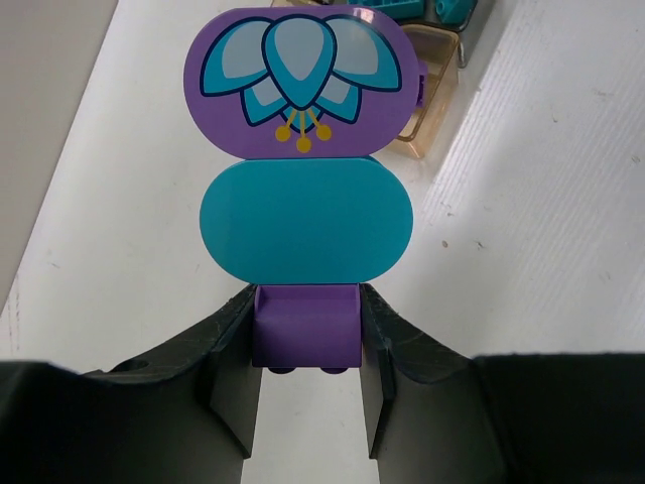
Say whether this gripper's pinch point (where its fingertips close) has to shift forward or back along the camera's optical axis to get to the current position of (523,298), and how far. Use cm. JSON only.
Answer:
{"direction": "forward", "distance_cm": 14.9}

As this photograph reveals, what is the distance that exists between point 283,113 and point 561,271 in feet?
0.876

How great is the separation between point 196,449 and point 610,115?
34.2 centimetres

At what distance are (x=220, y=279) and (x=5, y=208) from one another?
312 mm

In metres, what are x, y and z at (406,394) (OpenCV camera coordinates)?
(0.011, 0.020, 0.053)

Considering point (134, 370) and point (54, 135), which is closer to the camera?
point (134, 370)

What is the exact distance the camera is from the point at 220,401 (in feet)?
0.267

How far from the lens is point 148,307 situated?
438mm

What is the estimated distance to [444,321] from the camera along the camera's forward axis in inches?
12.57

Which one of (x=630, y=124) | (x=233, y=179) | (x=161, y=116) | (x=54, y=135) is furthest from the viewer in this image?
(x=54, y=135)

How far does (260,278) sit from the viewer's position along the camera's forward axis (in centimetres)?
12.2

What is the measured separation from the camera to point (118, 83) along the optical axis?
1.564 ft

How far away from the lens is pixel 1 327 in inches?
21.05

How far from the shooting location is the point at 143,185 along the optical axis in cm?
45.1

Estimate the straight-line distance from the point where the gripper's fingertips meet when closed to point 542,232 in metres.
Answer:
0.227

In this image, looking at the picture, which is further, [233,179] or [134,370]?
[233,179]

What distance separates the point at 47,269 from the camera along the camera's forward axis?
506mm

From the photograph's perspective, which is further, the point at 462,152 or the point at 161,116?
the point at 161,116

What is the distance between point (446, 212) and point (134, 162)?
35.7cm

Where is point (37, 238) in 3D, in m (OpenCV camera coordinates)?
(-0.380, -0.012, 0.516)

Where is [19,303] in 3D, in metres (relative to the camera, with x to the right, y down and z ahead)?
(-0.410, 0.074, 0.523)

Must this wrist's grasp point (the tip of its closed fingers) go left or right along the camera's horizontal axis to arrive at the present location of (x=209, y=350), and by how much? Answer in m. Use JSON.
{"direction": "left", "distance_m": 0.019}

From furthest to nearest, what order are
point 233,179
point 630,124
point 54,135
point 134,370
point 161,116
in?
point 54,135 > point 161,116 > point 630,124 > point 233,179 > point 134,370

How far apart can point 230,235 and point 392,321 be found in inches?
2.10

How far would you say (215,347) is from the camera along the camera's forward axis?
3.37 inches

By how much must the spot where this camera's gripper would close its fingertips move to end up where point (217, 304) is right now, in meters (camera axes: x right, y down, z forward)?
(-0.105, 0.042, 0.254)

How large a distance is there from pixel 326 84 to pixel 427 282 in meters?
0.248
